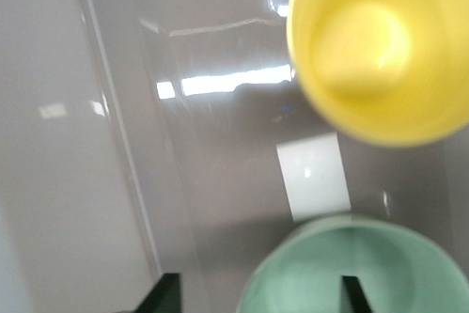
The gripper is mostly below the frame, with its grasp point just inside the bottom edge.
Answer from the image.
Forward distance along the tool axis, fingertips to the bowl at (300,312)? 6.4 centimeters along the approach axis.
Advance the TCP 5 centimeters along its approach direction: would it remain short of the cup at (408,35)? No
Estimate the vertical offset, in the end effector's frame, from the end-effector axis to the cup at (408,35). For the arm to point straight at the cup at (408,35), its up/down shift in the gripper frame is 12.8 centimeters up.
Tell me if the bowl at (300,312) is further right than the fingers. Yes
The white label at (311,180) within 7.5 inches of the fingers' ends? Yes
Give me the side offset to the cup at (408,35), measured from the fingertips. Estimate: 7.5 centimeters right.
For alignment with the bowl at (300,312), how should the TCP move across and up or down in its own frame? It's 2.1 centimeters right and 3.7 centimeters down in the gripper's frame.
